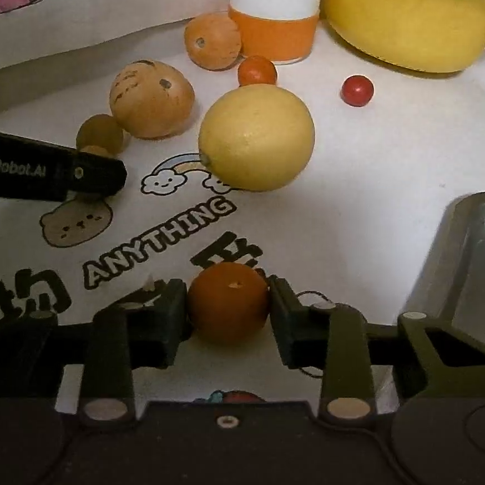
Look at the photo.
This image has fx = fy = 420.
If the robot picked up the yellow bowl @ (418, 26), would it need to carry it left or right to reach the yellow fruit @ (258, 134)?
A: right B: left
Answer: B
The yellow fruit @ (258, 134) is where the yellow bowl @ (418, 26) needs to go. Does it have to move closer to the camera or farther from the camera?
A: farther B: closer
Answer: B
In this wrist-camera shot, is the yellow fruit @ (258, 134) to the right or the left of the small red fruit @ (357, 91)?
A: right B: left
Answer: B
Is the width of the yellow fruit @ (258, 134) shorter than 3 centimeters?
A: Yes B: No
Answer: B
So to get the yellow fruit @ (258, 134) to the small red fruit @ (357, 91), are we moving it closer to the camera or farther from the camera?
A: closer B: farther
Answer: B
To get the yellow fruit @ (258, 134) to the yellow bowl @ (418, 26), which way does it have to go in the frame: down or up?
A: up B: down
Answer: A
